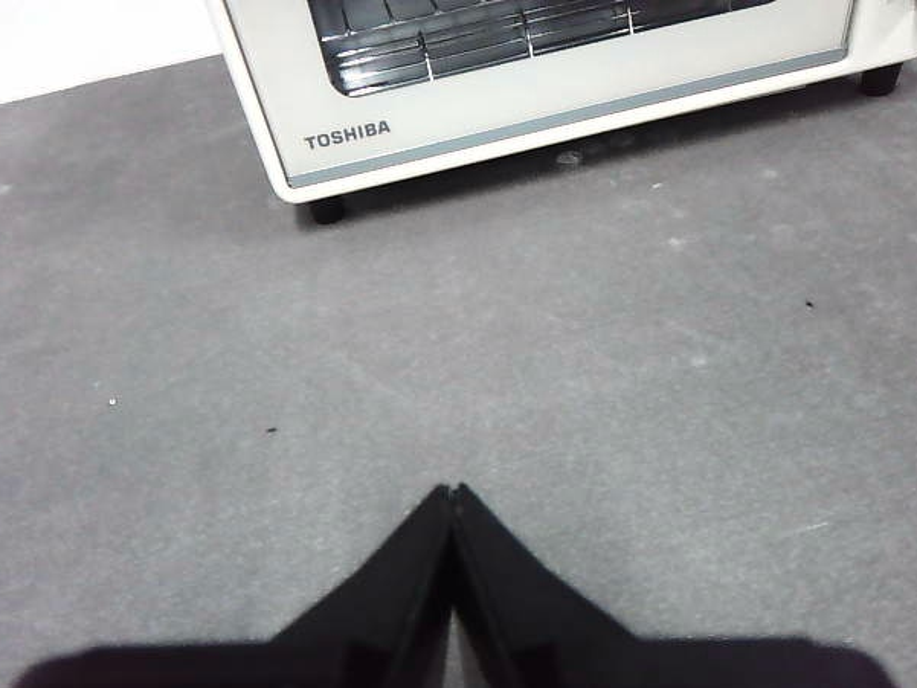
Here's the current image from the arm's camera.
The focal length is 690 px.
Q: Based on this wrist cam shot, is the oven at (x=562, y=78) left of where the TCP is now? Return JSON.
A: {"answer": false}
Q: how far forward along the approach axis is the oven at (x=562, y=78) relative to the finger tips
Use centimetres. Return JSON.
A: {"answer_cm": 26.9}
